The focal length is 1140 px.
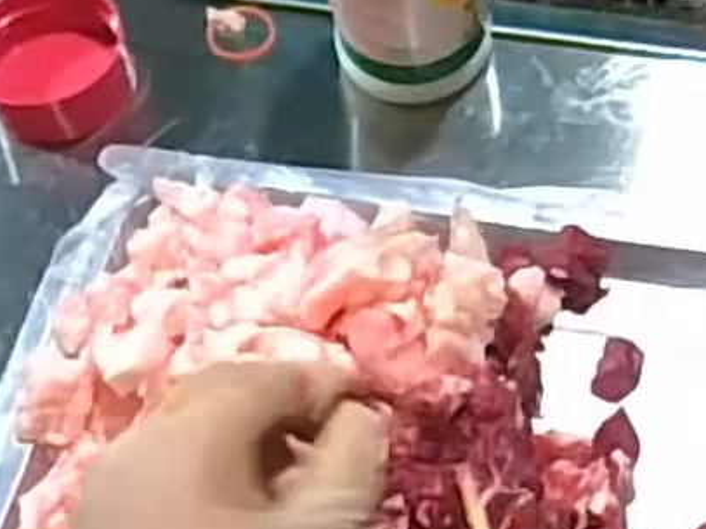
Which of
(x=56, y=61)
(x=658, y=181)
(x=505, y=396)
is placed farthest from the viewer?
(x=56, y=61)

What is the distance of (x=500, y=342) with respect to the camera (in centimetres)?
40.4

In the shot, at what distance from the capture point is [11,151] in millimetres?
486

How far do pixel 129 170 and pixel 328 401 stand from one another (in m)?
0.159

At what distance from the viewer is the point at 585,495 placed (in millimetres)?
372

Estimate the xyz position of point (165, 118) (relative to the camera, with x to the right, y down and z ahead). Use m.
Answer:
(-0.079, -0.063, 0.492)

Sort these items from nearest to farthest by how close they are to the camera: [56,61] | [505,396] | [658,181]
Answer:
[505,396], [658,181], [56,61]

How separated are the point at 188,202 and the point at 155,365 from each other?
0.270 ft

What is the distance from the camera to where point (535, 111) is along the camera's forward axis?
47.7cm

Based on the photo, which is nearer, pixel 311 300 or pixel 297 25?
pixel 311 300

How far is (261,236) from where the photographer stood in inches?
16.31

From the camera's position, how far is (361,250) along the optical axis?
40.0 cm

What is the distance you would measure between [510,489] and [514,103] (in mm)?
178

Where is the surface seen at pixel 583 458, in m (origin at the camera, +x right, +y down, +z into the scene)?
(0.077, 0.065, 0.380)

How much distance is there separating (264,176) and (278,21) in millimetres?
92

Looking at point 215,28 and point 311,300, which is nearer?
point 311,300

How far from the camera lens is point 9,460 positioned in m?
0.399

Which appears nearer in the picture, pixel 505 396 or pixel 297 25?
pixel 505 396

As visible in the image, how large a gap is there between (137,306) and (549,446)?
0.149m

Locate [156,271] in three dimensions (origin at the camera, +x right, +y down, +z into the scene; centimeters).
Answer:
(-7.3, 0.2, 43.8)

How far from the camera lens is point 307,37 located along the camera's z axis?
20.04 inches

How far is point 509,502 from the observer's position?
0.366m

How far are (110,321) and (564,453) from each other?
160 millimetres
